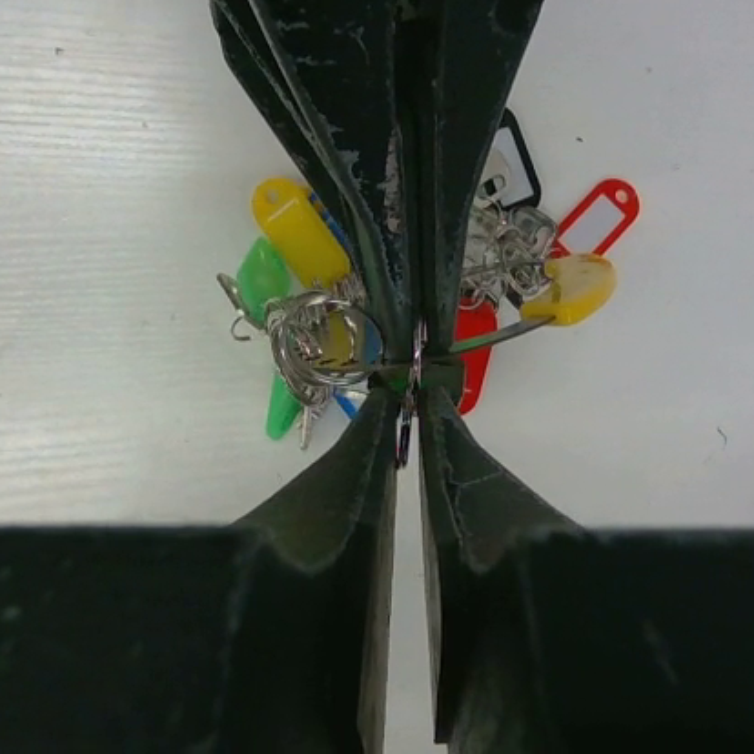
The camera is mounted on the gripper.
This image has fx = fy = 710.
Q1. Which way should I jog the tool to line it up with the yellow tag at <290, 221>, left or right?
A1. left

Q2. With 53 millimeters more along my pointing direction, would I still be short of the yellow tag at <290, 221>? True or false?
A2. True

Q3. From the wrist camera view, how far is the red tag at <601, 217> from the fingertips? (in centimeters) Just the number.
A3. 18.4

